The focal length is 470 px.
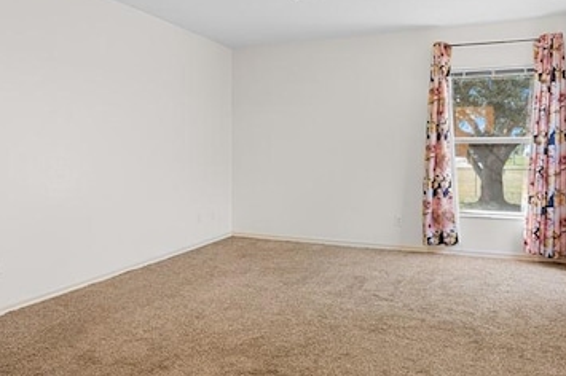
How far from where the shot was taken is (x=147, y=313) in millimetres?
3323

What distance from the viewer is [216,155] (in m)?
5.87

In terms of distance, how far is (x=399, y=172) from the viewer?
5.40 m

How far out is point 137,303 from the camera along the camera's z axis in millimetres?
3523

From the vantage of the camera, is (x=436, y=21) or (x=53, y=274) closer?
(x=53, y=274)

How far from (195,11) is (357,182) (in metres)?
2.63

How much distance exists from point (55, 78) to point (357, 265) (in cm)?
317

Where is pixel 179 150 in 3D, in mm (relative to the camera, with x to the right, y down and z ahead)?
(-1136, -417, 5132)

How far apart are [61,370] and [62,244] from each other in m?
1.50

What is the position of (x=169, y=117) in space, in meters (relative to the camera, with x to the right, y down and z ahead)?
(-1.20, -0.76, 4.94)

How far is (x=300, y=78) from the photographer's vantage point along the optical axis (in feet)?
19.0

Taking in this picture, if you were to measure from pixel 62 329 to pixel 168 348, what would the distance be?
2.58 feet

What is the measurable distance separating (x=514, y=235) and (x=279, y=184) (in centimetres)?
269

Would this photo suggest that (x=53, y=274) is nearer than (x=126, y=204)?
Yes

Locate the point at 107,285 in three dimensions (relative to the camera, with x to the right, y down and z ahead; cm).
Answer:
(-146, 81, 395)

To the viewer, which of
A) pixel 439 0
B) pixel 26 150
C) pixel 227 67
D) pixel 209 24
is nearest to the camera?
pixel 26 150

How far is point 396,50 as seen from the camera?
5.32m

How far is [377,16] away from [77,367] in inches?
156

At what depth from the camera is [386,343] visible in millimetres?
2843

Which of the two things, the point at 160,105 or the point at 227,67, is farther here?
the point at 227,67

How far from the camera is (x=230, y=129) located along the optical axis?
616 centimetres

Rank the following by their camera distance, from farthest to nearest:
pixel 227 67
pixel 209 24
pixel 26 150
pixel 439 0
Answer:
pixel 227 67
pixel 209 24
pixel 439 0
pixel 26 150

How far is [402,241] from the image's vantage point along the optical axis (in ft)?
17.9
